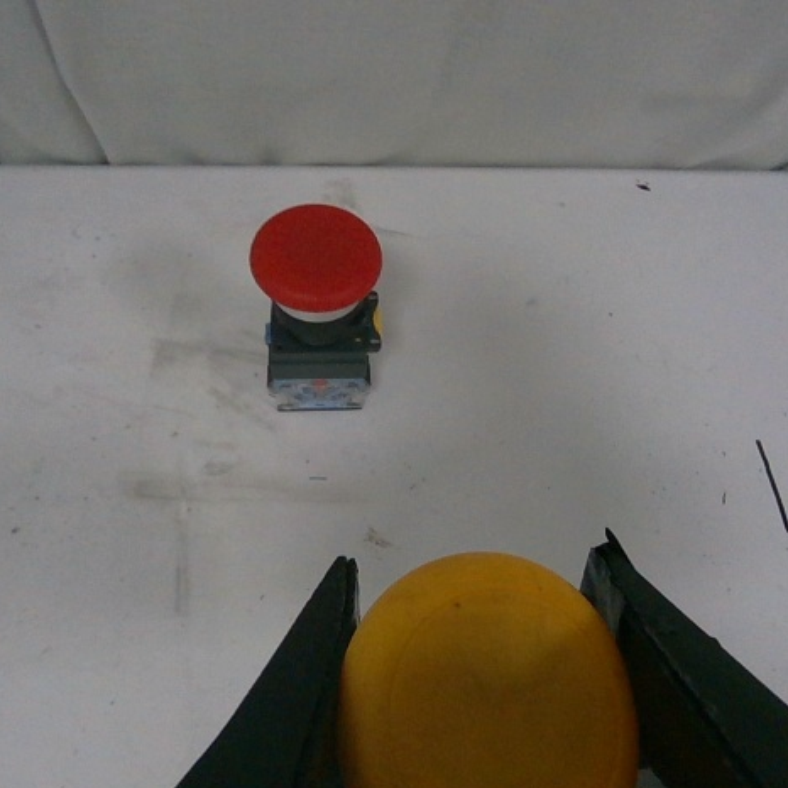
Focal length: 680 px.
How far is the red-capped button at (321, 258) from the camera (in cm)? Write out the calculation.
Actual size ≈ 3.8 cm
Endpoints: (251, 258), (381, 258)
Size in pixels = 381 - 251 = 130 px
Depth = focal length * actual size / size in pixels = 680 * 3.8 / 130 = 19.9 cm
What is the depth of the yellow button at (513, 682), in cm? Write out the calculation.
Actual size ≈ 3.4 cm
Endpoints: (342, 682), (628, 682)
Size in pixels = 628 - 342 = 286 px
Depth = focal length * actual size / size in pixels = 680 * 3.4 / 286 = 8.1 cm
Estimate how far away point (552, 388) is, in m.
0.269
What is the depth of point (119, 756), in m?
0.201
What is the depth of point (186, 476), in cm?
24.1
